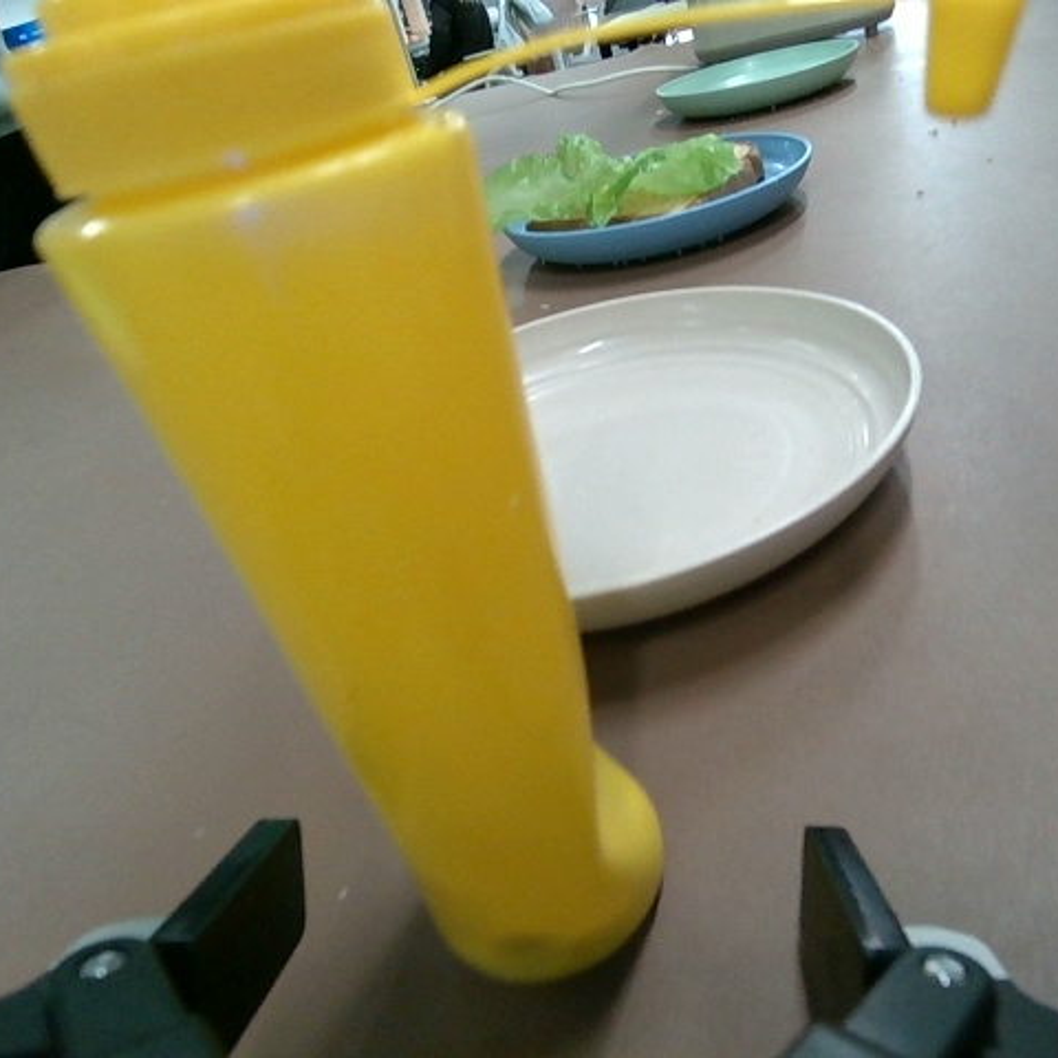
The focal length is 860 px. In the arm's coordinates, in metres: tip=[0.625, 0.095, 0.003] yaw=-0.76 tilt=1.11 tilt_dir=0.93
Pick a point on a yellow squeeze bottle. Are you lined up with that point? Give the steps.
Yellow squeeze bottle: pixel (369, 508)
Spot straight below the gripper: (569, 863)
Gap right in the image ≈ 0.006 m, ignoring height (the point only appears left of the landing spot because of the viewpoint)
Gap up in the image ≈ -0.026 m, ignoring height (the point only appears above the landing spot because of the viewpoint)
Image right, in the arm's axes = (cos(yaw), sin(yaw)) = (cos(-0.76), sin(-0.76)) = (0.725, -0.689)
Image up, in the arm's axes = (-sin(yaw), cos(yaw)) = (0.689, 0.725)
Move = gap right · image right + gap up · image up = 0.006 · (0.725, -0.689) + (-0.026) · (0.689, 0.725) = (-0.014, -0.023) m
Target = tip + move = (0.625, 0.095) + (-0.014, -0.023) = (0.611, 0.072) m
Distance to move = √((-0.014)² + (-0.023)²) = 0.027 m
Lined up (within 0.02 m)? 0.027 ≥ 0.02, so no
